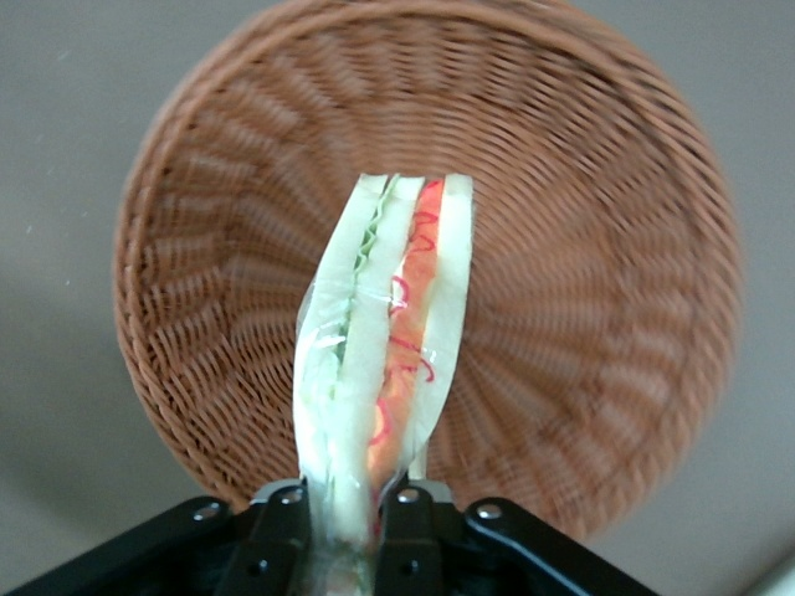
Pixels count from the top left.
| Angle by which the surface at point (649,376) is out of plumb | 28° |
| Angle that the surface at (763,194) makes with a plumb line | 90° |
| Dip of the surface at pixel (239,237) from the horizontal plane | 12° |
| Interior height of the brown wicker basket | 1.8 inches |
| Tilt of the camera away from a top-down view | 14° |
